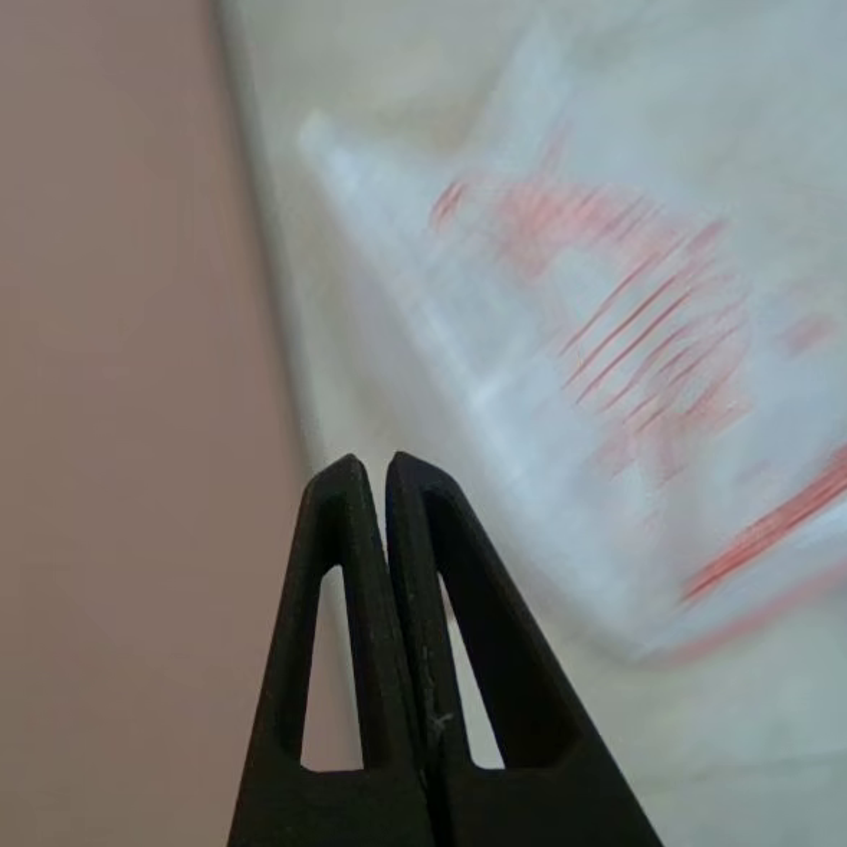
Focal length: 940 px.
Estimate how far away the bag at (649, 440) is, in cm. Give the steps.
Real size ≈ 43.8 cm
Edge pixels: (480, 124), (749, 626)
Apparent size = √((749 − 480)² + (626 − 124)²) = 570 px
Depth = focal length × real size / apparent size = 940 × 43.8 / 570 = 72.2 cm
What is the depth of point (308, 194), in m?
0.871
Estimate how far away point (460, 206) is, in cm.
66.1
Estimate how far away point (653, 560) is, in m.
0.660
